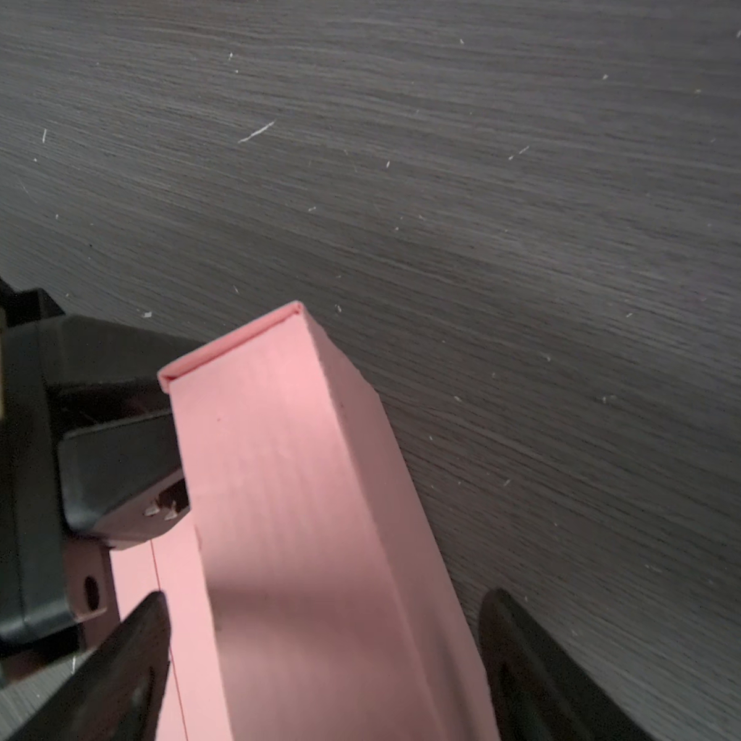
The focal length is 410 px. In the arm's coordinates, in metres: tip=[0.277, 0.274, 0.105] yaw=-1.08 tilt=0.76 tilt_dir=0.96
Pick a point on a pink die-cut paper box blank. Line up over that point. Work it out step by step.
Pink die-cut paper box blank: pixel (323, 641)
Going straight down, the gripper lands at: (323, 611)
Error right in the picture ≈ 0.007 m
Error up in the picture ≈ 0.000 m
Picture right, in the arm's axes = (cos(yaw), sin(yaw)) = (cos(-1.08), sin(-1.08)) = (0.471, -0.882)
Picture up, in the arm's axes = (-sin(yaw), cos(yaw)) = (0.882, 0.471)
Move = error right × picture right + error up × picture up = 0.007 × (0.471, -0.882) + 0.000 × (0.882, 0.471) = (0.003, -0.006) m
New position = tip + move = (0.277, 0.274) + (0.003, -0.006) = (0.280, 0.268) m
Distance to move = √(0.003² + (-0.006)²) = 0.007 m
Already lined up (within 0.02 m)? 0.007 < 0.02, so yes
